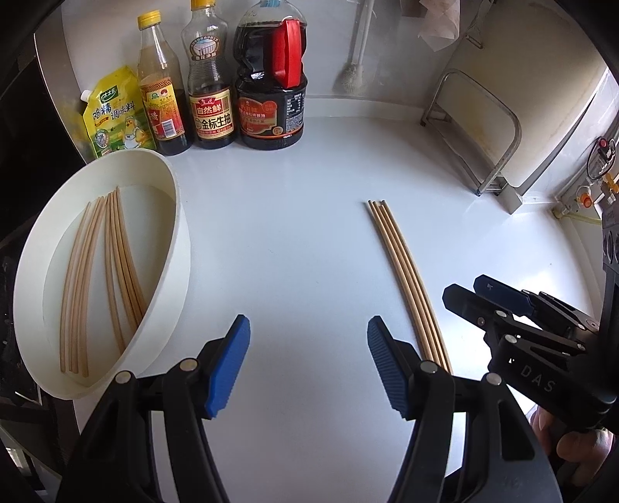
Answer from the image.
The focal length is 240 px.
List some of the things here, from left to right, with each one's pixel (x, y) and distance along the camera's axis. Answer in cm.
- wooden chopstick: [117, 329], 16.9 cm
- wooden chopstick: [132, 318], 17.6 cm
- wooden chopstick: [134, 281], 19.2 cm
- wooden chopstick: [422, 337], 21.8 cm
- wooden chopstick: [426, 305], 23.5 cm
- wooden chopstick: [436, 356], 20.8 cm

